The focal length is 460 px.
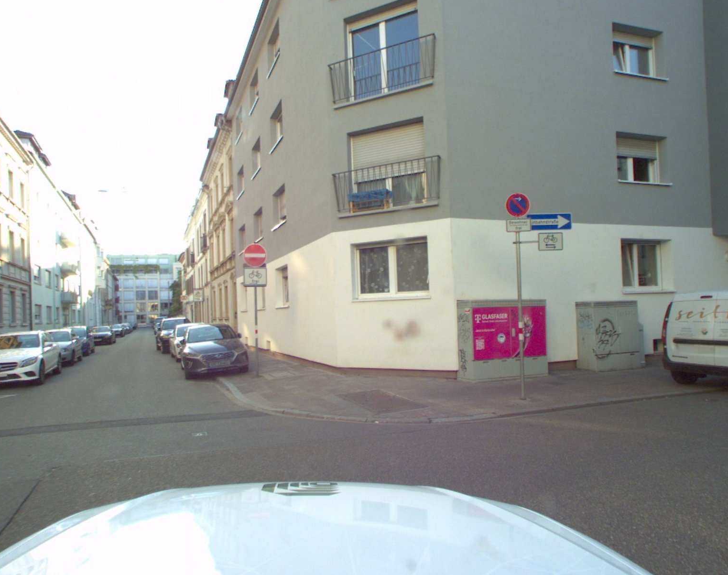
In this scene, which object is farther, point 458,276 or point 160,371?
point 160,371

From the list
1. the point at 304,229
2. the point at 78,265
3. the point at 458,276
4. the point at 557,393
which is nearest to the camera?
the point at 557,393

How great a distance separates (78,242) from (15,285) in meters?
26.9

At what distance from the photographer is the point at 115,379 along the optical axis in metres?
12.0

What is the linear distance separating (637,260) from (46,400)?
14.6 metres

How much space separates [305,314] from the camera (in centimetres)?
1315

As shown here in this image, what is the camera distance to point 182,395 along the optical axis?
31.0ft

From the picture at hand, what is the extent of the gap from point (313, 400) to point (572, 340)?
662cm

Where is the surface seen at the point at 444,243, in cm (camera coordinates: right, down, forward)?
(161, -91, 1035)

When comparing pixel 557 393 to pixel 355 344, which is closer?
pixel 557 393

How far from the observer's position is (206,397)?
9.28 meters

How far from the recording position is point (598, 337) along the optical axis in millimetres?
11411

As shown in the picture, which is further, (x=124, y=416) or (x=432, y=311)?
(x=432, y=311)

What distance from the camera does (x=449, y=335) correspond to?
33.6 ft

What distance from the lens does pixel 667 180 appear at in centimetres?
1349

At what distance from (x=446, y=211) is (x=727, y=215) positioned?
8.31m

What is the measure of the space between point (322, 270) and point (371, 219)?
1.93 meters

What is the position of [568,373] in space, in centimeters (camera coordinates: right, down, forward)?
(435, 188, 1092)

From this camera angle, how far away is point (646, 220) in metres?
13.0

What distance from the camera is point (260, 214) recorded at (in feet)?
62.0

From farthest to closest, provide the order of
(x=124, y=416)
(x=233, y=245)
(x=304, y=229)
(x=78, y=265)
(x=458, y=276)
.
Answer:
(x=78, y=265) > (x=233, y=245) > (x=304, y=229) > (x=458, y=276) > (x=124, y=416)

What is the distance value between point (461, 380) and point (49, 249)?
36.4 metres

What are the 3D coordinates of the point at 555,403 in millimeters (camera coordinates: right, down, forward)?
(3046, 1888, 8120)
